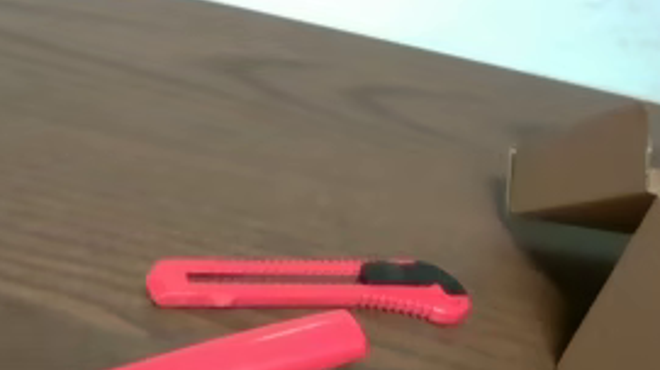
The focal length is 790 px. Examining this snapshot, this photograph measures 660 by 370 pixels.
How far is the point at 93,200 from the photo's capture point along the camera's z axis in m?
0.38

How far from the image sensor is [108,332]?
311 mm

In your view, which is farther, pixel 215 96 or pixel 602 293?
pixel 215 96

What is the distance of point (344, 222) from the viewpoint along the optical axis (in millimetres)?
410

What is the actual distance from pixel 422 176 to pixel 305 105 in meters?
0.09

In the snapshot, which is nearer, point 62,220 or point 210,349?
point 210,349

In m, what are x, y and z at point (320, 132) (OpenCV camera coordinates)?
(-0.006, -0.030, 0.481)

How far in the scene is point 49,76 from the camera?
46.1 centimetres

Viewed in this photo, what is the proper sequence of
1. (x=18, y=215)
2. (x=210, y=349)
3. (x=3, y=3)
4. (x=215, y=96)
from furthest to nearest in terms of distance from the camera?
(x=3, y=3) → (x=215, y=96) → (x=18, y=215) → (x=210, y=349)

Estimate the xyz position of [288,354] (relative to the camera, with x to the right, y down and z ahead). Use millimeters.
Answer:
(-15, 60, 274)

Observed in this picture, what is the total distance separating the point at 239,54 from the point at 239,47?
1.2 centimetres

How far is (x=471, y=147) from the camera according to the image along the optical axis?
20.12 inches

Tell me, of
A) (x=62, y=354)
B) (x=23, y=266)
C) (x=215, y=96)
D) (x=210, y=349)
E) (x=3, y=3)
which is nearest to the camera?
(x=210, y=349)

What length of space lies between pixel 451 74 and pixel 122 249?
32.2 cm

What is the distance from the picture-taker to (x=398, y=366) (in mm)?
334

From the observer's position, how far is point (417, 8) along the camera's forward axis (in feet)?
1.99

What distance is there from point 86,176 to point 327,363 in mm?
178

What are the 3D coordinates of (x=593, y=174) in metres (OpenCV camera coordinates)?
(0.112, -0.004, 0.344)

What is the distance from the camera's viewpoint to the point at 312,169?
445 mm

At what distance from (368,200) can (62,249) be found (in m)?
0.17

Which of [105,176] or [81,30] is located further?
[81,30]

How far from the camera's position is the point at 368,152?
475 millimetres

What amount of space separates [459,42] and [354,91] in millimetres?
127
